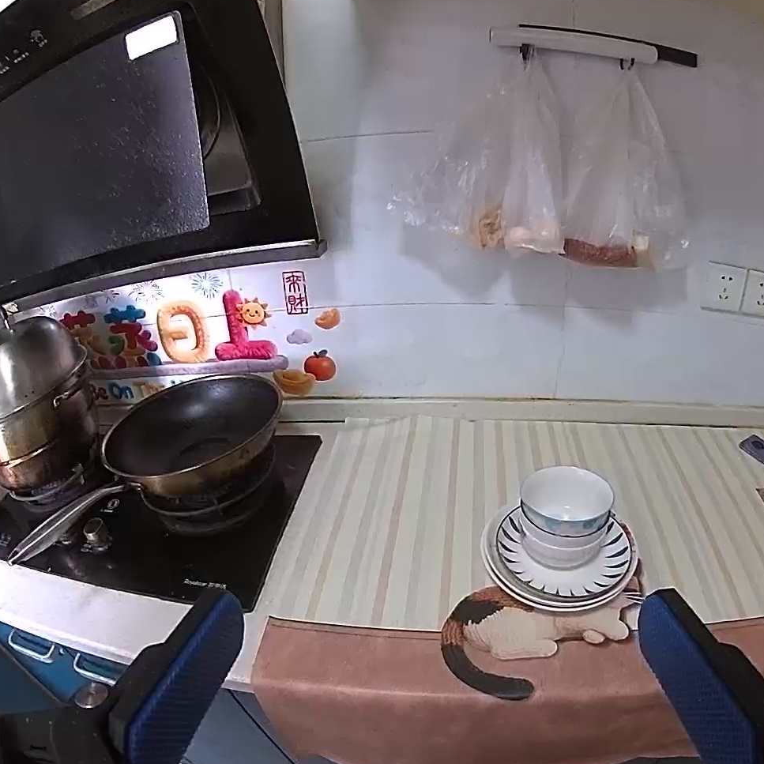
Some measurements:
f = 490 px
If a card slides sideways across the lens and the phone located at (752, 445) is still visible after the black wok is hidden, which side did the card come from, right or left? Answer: left
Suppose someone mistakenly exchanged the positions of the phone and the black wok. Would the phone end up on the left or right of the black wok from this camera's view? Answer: left
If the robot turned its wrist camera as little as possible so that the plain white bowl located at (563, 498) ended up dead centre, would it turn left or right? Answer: right
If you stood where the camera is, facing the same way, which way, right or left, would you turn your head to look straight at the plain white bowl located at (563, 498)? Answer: right
